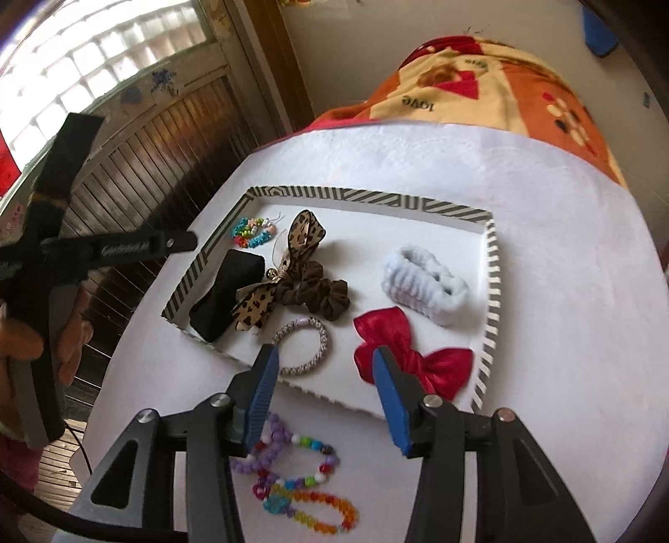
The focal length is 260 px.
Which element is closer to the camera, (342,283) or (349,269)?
(342,283)

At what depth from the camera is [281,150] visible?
0.402m

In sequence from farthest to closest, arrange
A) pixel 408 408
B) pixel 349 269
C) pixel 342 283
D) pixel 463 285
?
1. pixel 349 269
2. pixel 342 283
3. pixel 463 285
4. pixel 408 408

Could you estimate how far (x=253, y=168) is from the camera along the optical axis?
42.3cm

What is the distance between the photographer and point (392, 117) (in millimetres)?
329

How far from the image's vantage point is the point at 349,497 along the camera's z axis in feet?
0.500

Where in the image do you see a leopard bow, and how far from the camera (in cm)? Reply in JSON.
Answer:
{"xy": [289, 267], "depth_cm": 26.7}

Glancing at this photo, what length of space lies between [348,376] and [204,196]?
500 millimetres

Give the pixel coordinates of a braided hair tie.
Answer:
[305,347]

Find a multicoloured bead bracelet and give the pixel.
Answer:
(253, 232)

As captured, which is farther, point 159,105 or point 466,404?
point 159,105

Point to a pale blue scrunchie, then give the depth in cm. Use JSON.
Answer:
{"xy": [425, 284], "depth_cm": 19.5}

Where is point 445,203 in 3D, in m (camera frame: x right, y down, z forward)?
(0.134, -0.090, 0.249)

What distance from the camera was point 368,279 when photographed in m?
0.260

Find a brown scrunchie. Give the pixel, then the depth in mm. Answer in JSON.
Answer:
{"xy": [324, 295], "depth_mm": 244}

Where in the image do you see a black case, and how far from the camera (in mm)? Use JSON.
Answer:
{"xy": [228, 295], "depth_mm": 252}

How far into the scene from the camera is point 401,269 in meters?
0.204

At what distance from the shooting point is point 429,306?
20.1 cm

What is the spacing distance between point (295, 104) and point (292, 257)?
60.8 cm

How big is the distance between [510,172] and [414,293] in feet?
0.766

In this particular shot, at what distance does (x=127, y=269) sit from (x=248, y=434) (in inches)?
18.75

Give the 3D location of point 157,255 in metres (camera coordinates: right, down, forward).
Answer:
(-0.099, -0.017, 0.130)

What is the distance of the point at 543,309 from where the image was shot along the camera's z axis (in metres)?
0.191
